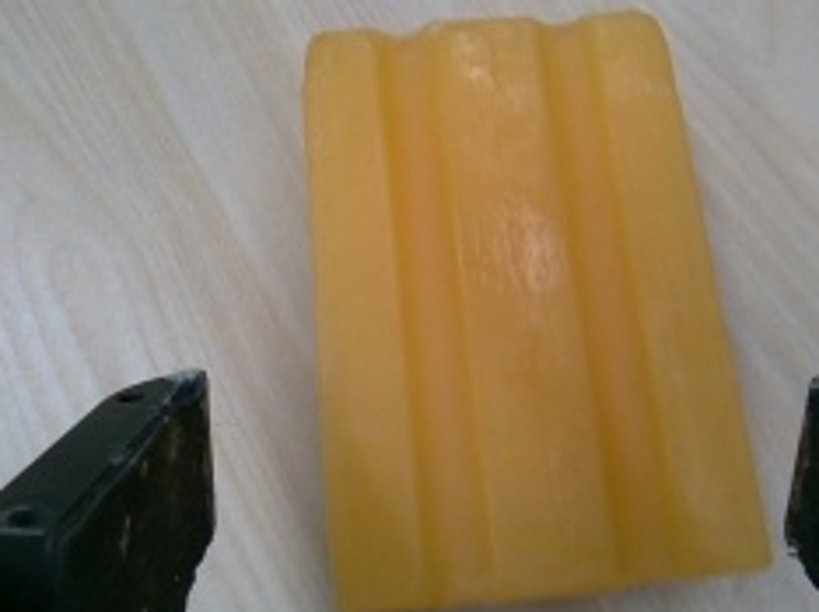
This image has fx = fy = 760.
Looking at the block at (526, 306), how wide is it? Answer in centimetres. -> About 7.1 cm.
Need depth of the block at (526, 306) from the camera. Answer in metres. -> About 0.133 m.
